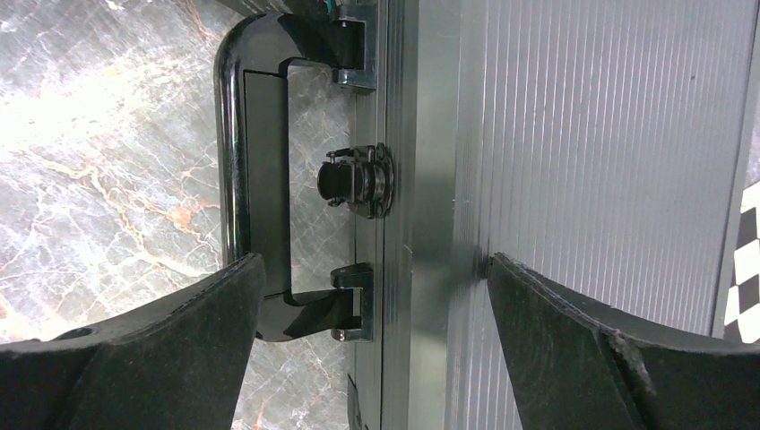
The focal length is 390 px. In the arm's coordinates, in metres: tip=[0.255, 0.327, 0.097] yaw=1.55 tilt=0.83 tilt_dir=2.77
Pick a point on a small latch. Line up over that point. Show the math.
Small latch: pixel (355, 179)
Where the gripper would land: (322, 226)
Offset right in the picture ≈ -0.001 m
Offset up in the picture ≈ 0.030 m
Picture right, in the arm's axes = (cos(yaw), sin(yaw)) = (cos(1.55), sin(1.55)) = (0.021, 1.000)
Picture up, in the arm's axes = (-sin(yaw), cos(yaw)) = (-1.000, 0.021)
Move = offset right * picture right + offset up * picture up = -0.001 * (0.021, 1.000) + 0.030 * (-1.000, 0.021) = (-0.030, 0.000) m
Target = tip + move = (0.255, 0.327) + (-0.030, 0.000) = (0.225, 0.327) m
Distance to move = sqrt((-0.030)^2 + 0.000^2) = 0.030 m
Already lined up (within 0.02 m)? 0.030 >= 0.02, so no
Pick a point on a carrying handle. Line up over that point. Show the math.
Carrying handle: pixel (275, 39)
Where the gripper would land: (322, 226)
Offset right in the picture ≈ -0.032 m
Offset up in the picture ≈ 0.084 m
Picture right, in the arm's axes = (cos(yaw), sin(yaw)) = (cos(1.55), sin(1.55)) = (0.021, 1.000)
Picture up, in the arm's axes = (-sin(yaw), cos(yaw)) = (-1.000, 0.021)
Move = offset right * picture right + offset up * picture up = -0.032 * (0.021, 1.000) + 0.084 * (-1.000, 0.021) = (-0.085, -0.030) m
Target = tip + move = (0.255, 0.327) + (-0.085, -0.030) = (0.170, 0.297) m
Distance to move = sqrt((-0.085)^2 + (-0.030)^2) = 0.090 m
Already lined up (within 0.02 m)? 0.090 >= 0.02, so no
